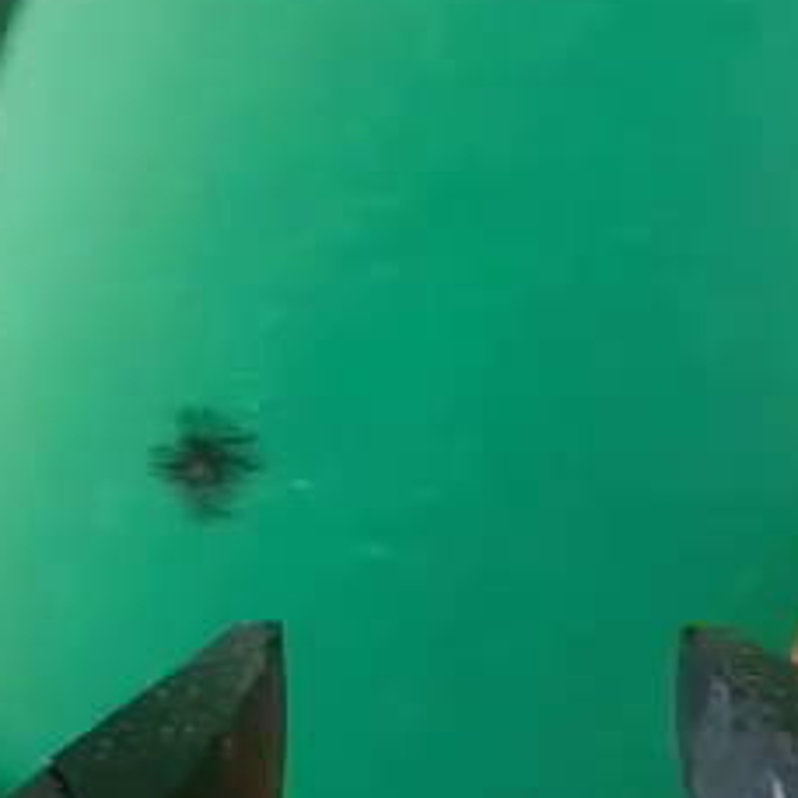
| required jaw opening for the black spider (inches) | 1.1 |
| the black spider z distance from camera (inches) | 13.4 |
